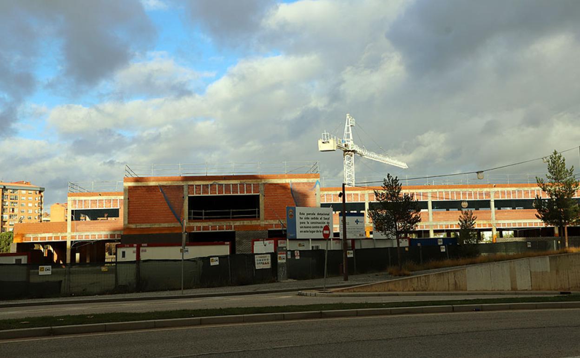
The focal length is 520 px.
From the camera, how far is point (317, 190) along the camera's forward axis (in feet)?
171

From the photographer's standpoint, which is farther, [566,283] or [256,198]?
[256,198]

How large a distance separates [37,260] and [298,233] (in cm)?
2195

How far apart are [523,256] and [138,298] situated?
26.3 m

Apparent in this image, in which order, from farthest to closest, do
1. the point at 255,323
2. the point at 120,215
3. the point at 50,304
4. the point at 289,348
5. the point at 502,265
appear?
the point at 120,215 > the point at 502,265 > the point at 50,304 > the point at 255,323 > the point at 289,348

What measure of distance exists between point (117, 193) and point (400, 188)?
49.3 metres

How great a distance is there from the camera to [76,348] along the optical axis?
9914 mm

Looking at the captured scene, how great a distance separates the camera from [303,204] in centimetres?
5141

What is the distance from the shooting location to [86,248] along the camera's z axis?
7400 cm

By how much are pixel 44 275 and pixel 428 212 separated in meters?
62.6

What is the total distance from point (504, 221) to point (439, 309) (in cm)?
6787

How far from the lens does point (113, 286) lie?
26.6m

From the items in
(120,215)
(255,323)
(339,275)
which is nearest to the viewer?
(255,323)

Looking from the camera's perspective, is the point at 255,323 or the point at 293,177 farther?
the point at 293,177

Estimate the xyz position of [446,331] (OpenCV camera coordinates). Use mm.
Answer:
(3271, 3193, 10977)

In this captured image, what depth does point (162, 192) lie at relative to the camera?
50562 mm

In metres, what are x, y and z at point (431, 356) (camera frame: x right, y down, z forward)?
(2.32, 2.89, 8.56)

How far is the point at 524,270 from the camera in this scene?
2992 centimetres

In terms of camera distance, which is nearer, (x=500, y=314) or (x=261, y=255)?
(x=500, y=314)

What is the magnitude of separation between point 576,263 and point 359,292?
1713 cm

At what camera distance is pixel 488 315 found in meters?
13.8

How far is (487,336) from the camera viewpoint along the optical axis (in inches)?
409

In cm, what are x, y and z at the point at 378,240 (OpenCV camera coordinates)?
(738, 516, 4400)
